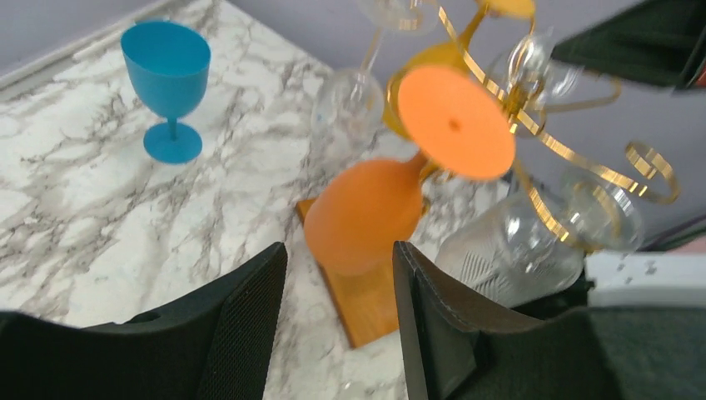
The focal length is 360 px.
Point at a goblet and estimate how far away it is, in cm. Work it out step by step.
Location: (165, 47)
Opposite edges: (140, 98), (206, 82)
Size in the image = √((206 - 140)² + (98 - 82)²) = 68 px
Real size ≈ 7.3 cm
Distance from the camera = focal length · real size / size in the image = 360 · 7.3 / 68 = 38.6 cm
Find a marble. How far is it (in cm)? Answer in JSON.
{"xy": [126, 228], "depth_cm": 42.8}
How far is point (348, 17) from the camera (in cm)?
67.5
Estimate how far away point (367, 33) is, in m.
0.683
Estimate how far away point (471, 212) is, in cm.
65.9
